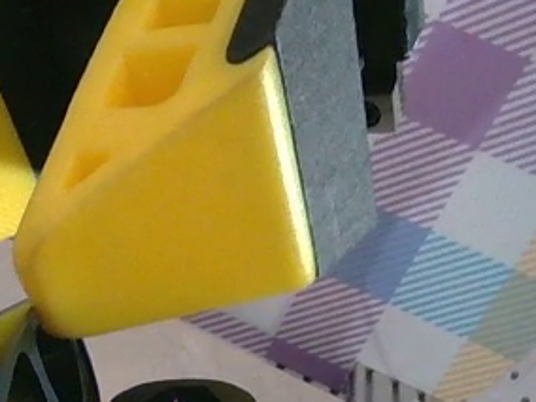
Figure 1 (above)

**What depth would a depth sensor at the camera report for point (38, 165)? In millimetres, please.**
Depth: 151 mm.

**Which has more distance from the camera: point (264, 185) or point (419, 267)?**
Point (419, 267) is more distant.

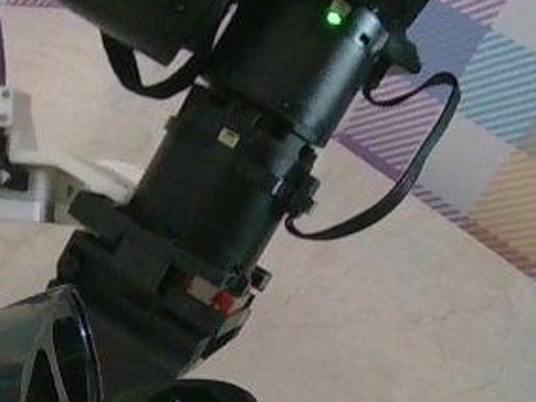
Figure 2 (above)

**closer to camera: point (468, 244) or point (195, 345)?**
Point (195, 345) is closest.

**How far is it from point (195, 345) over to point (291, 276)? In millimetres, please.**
Approximately 286 mm.

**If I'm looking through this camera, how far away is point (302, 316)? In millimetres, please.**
503 mm or so.

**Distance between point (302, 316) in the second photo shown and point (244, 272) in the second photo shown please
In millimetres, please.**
Roughly 228 mm.

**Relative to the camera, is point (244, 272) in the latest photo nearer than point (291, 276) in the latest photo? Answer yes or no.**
yes

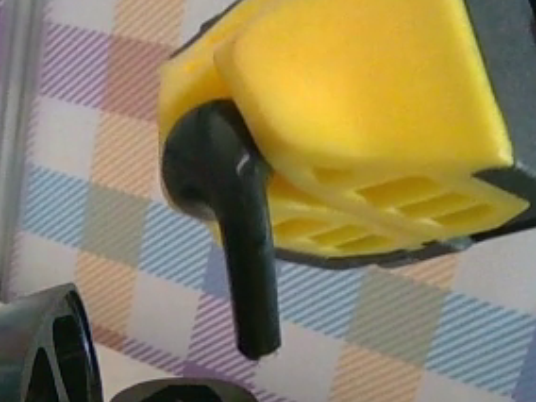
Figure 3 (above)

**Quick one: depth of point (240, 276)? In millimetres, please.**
Somewhere near 90 mm.

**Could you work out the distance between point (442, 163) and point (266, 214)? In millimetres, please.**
Around 23 mm, point to point.

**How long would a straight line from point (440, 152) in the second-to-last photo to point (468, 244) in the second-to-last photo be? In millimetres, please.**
Roughly 146 mm in a straight line.

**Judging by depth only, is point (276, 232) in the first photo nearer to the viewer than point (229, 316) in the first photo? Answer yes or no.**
yes

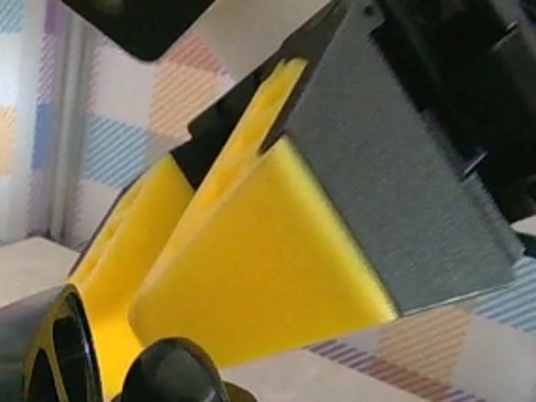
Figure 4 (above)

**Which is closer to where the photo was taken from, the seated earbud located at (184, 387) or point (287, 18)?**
That's the seated earbud located at (184, 387).

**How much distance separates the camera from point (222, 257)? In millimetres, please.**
116 mm.

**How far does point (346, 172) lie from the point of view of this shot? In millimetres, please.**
About 122 mm from the camera.

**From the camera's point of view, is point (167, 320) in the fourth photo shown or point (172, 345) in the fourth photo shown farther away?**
Point (167, 320) in the fourth photo shown is further away.

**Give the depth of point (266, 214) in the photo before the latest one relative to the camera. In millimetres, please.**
The camera is 91 mm from point (266, 214) in the photo before the latest one.

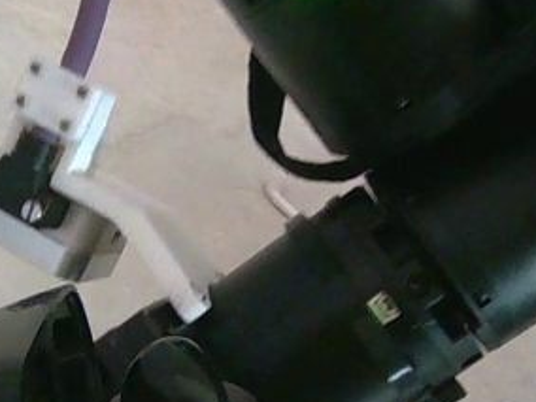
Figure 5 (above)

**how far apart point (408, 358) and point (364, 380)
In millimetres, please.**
About 12 mm.

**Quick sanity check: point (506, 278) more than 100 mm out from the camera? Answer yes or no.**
yes

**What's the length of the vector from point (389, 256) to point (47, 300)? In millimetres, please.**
Roughly 109 mm in a straight line.

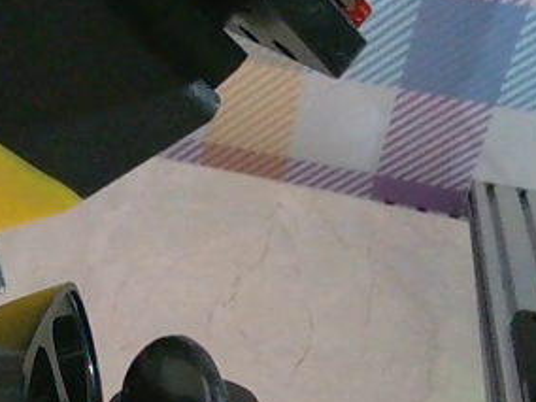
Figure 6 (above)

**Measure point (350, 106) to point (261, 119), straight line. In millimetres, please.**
About 86 mm, straight-line.

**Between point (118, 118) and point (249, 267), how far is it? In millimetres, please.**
Around 418 mm, point to point.

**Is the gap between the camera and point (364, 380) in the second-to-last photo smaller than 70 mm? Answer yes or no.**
no

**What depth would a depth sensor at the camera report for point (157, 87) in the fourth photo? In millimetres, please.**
I'd estimate 933 mm.

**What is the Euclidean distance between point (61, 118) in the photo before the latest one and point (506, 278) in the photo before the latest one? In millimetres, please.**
I get 113 mm.

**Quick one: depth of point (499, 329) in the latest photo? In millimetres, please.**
That's 533 mm.

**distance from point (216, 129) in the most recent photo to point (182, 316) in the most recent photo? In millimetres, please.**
About 303 mm.

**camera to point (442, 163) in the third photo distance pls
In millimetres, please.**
About 97 mm.

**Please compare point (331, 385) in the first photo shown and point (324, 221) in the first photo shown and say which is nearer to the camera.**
point (324, 221) in the first photo shown

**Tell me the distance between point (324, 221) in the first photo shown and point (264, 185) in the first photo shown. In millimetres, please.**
Roughly 15 mm in a straight line.

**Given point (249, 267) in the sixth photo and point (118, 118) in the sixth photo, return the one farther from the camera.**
The farther one is point (249, 267) in the sixth photo.

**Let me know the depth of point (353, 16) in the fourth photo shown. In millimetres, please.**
Point (353, 16) in the fourth photo shown sits about 138 mm away.

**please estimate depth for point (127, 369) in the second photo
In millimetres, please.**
Roughly 260 mm.

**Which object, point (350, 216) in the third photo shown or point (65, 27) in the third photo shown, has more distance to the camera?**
I think point (65, 27) in the third photo shown.

